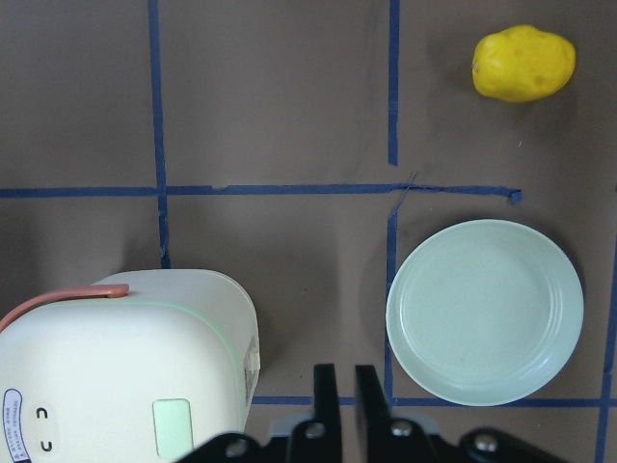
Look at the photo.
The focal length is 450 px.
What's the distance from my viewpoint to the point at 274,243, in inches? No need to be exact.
approximately 19 inches
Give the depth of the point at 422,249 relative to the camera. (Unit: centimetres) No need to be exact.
approximately 46 centimetres
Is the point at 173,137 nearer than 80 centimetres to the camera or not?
yep
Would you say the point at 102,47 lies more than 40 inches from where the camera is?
nope
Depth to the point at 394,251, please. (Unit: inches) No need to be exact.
approximately 19 inches
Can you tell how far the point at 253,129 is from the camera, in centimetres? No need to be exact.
approximately 46 centimetres
